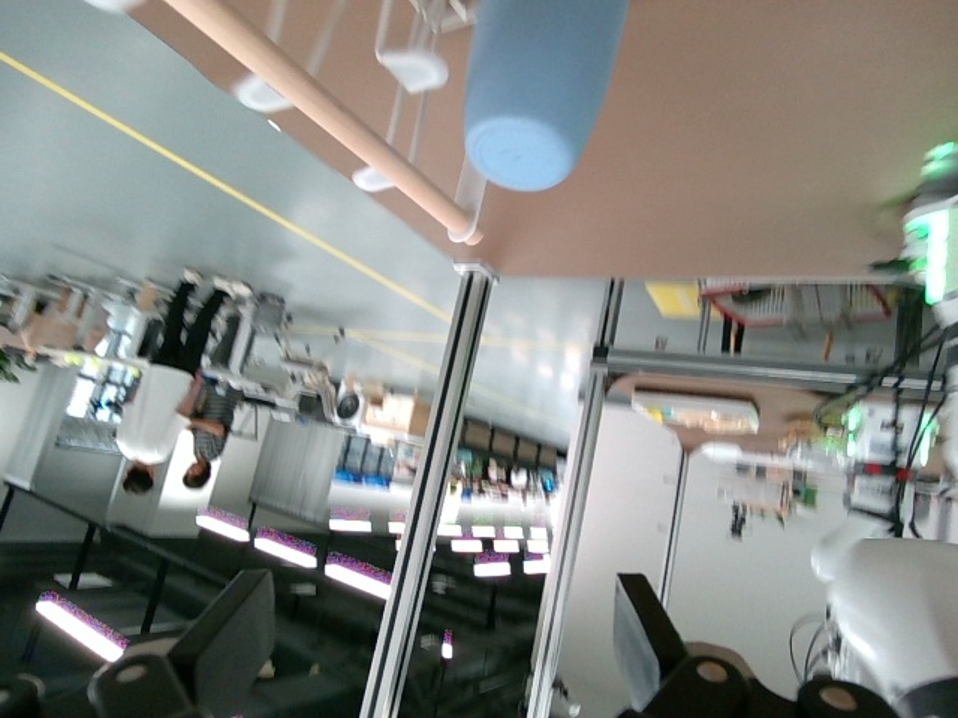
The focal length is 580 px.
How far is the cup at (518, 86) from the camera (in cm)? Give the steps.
Physical size ≈ 6.5 cm
Endpoints: (468, 77), (603, 101)
Size in pixels = √((603 - 468)² + (101 - 77)²) = 137 px
Depth = focal length × physical size / size in pixels = 580 × 6.5 / 137 = 27.5 cm
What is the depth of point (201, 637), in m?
0.12
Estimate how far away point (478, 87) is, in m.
0.26
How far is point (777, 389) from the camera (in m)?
1.25
